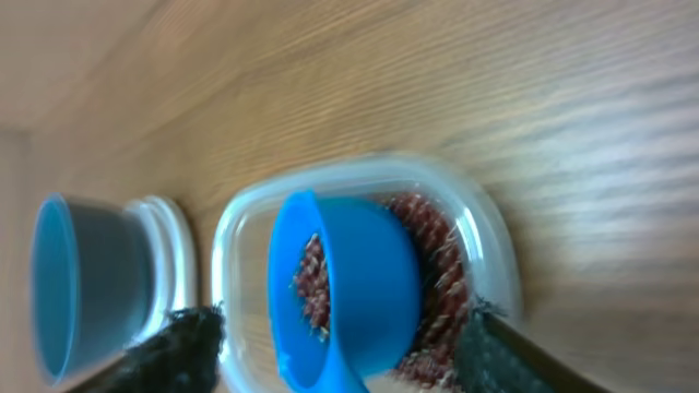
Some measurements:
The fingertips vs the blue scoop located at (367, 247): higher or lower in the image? lower
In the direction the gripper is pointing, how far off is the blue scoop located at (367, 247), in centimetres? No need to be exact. 4 centimetres
